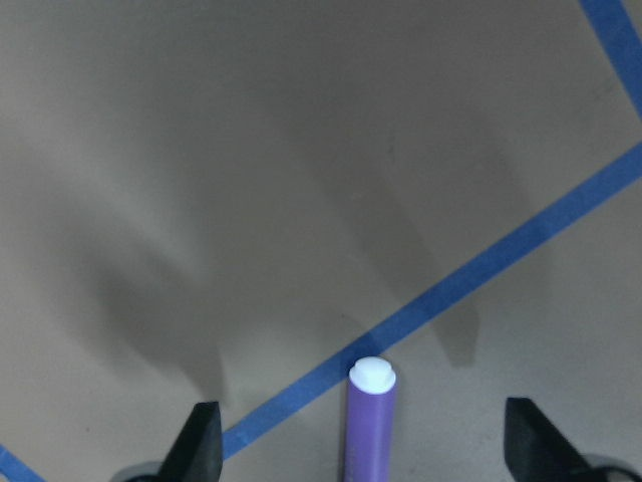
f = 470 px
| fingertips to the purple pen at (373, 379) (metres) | 0.02 |
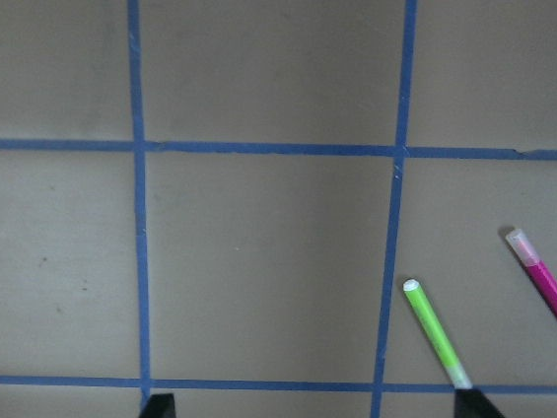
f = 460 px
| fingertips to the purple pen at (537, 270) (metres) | 0.36 |
